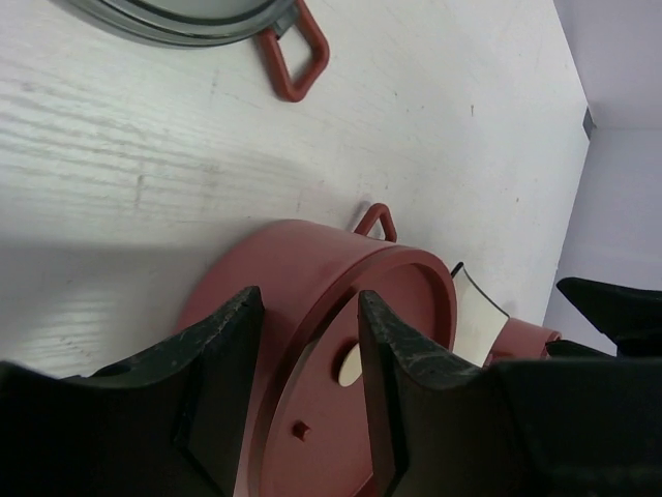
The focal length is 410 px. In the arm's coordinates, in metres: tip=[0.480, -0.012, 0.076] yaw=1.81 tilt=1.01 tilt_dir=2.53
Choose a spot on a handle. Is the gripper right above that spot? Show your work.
Handle: pixel (291, 90)
Where the gripper would land: (308, 298)
Offset right in the picture ≈ 0.043 m (measured parallel to the ground, though from here the point appears left of the landing spot)
Offset up in the picture ≈ 0.077 m
Picture right, in the arm's axes = (cos(yaw), sin(yaw)) = (cos(1.81), sin(1.81)) = (-0.237, 0.972)
Picture up, in the arm's axes = (-sin(yaw), cos(yaw)) = (-0.972, -0.237)
Move = offset right · picture right + offset up · picture up = 0.043 · (-0.237, 0.972) + 0.077 · (-0.972, -0.237) = (-0.085, 0.024) m
Target = tip + move = (0.480, -0.012) + (-0.085, 0.024) = (0.395, 0.012) m
Distance to move = √((-0.085)² + 0.024²) = 0.088 m
Lined up (within 0.02 m)? 0.088 ≥ 0.02, so no
